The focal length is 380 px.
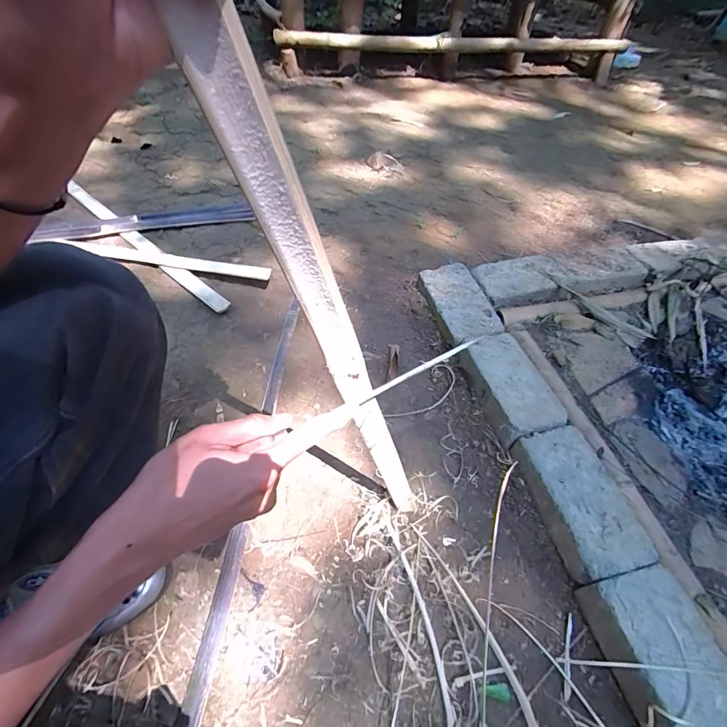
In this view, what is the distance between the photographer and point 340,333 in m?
0.290

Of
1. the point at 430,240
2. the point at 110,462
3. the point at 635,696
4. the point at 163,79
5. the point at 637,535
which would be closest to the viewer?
the point at 110,462

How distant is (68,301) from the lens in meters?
0.256

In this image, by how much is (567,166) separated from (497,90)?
1044 mm

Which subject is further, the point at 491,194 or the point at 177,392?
the point at 491,194

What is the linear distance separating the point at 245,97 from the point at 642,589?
65.3cm

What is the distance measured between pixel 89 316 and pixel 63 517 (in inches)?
9.48

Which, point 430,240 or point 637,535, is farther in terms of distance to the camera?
point 430,240

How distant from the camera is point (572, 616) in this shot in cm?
52.6

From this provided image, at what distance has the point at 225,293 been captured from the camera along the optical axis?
34.54 inches

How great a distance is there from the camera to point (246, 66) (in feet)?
0.520

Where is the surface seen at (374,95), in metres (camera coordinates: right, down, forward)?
(0.053, -1.340, 1.923)

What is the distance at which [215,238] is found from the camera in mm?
1010

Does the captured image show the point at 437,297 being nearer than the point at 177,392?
No

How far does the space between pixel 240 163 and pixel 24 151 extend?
0.089 m

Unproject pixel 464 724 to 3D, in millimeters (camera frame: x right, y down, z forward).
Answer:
(118, 422, 450)

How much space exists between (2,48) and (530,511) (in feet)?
2.259

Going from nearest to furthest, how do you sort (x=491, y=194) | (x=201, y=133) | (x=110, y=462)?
(x=110, y=462) → (x=491, y=194) → (x=201, y=133)

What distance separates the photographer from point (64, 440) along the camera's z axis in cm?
29.1

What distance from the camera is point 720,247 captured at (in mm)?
965

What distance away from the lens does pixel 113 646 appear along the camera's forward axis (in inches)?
18.37

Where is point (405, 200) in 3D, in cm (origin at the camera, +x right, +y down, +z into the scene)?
(12.8, -49.9, 117.8)

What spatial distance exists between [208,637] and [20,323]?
424 mm
